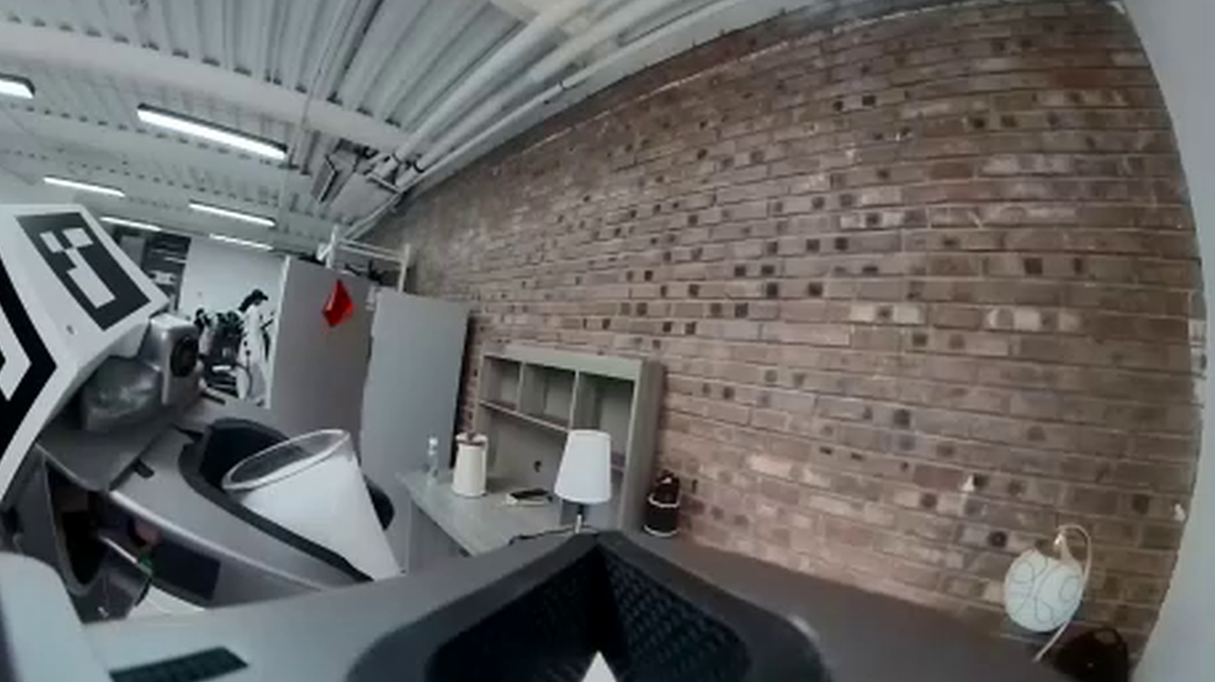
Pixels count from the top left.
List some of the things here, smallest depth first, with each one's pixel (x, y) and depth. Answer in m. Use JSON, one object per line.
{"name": "white table lamp", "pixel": [584, 473], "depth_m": 1.026}
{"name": "white paper roll", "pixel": [470, 465], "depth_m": 1.401}

